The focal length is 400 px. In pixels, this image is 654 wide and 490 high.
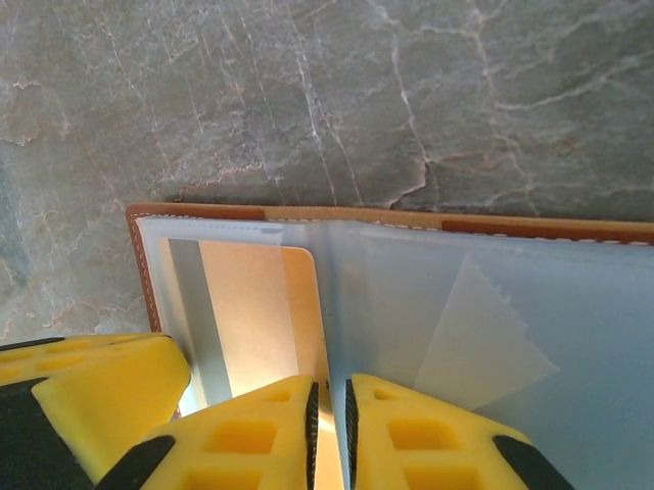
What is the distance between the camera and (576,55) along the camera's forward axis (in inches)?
2.22

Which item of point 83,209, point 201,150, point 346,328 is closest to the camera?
point 346,328

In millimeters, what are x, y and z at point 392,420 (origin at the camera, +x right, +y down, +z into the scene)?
(11, 31, 68)

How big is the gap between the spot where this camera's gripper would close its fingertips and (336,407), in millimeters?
5

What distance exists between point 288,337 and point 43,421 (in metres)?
0.054

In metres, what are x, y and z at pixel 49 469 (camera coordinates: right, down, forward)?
(-0.059, 0.047, 0.083)

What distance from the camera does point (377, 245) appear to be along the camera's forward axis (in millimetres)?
77

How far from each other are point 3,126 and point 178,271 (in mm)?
141

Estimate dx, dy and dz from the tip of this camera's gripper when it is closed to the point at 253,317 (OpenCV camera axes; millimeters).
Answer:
(-20, -16, 7)

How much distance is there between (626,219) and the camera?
5.9 centimetres

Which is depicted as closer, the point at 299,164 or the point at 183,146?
the point at 299,164

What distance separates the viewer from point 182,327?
0.120m

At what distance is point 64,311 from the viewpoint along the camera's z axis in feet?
0.683

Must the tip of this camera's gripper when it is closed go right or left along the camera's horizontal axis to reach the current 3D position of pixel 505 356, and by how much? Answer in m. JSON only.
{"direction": "right", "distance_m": 0.030}

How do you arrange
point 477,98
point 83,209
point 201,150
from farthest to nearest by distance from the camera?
point 83,209
point 201,150
point 477,98

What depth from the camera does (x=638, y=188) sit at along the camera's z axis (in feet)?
0.186

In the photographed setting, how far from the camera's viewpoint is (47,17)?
133 millimetres

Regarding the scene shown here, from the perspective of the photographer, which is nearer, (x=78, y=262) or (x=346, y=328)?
(x=346, y=328)

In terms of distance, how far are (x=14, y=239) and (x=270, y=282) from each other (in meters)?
0.205

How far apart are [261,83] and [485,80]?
0.049 metres

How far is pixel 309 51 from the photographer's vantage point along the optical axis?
0.265 ft

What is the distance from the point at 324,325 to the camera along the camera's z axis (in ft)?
0.291

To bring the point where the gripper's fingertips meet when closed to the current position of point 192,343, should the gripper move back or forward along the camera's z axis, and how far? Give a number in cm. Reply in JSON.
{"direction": "forward", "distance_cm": 2.6}

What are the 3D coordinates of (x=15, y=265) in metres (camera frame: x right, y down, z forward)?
(-0.186, 0.014, 0.233)

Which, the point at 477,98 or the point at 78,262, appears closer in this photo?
the point at 477,98

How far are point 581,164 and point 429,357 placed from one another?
0.043 meters

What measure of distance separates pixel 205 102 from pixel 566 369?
0.098 metres
